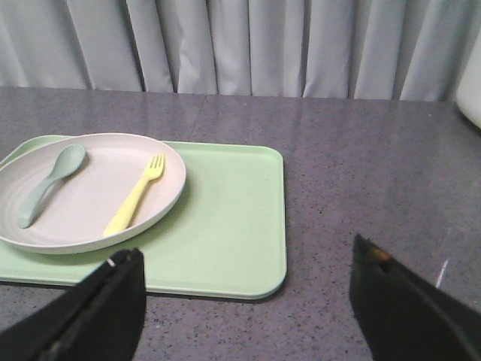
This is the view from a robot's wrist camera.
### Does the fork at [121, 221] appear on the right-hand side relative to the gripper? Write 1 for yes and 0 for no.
0

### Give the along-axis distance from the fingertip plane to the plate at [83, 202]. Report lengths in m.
0.305 meters

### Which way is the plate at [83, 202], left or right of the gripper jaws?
left

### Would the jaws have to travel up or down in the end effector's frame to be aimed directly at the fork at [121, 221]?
down

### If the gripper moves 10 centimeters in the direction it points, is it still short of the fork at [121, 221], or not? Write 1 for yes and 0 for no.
1

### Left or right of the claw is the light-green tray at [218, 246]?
left

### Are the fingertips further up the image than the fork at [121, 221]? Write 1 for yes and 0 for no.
0

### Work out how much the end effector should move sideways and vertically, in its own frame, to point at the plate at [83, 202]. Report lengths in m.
left 0.191 meters and down 0.120 meters

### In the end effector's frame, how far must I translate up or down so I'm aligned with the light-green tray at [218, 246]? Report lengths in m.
down 0.137 meters

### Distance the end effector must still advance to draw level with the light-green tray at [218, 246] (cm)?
23.6 centimeters

